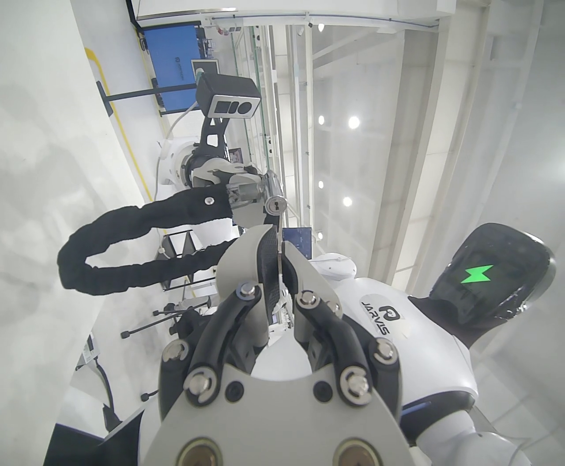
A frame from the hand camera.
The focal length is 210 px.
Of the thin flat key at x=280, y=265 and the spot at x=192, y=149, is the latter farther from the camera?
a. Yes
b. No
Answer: a. Yes
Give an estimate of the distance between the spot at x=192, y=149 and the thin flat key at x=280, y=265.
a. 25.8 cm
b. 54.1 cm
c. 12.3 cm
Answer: a. 25.8 cm
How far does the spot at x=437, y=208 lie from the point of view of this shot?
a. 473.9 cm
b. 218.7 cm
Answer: a. 473.9 cm
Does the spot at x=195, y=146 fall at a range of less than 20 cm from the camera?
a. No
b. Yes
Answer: a. No
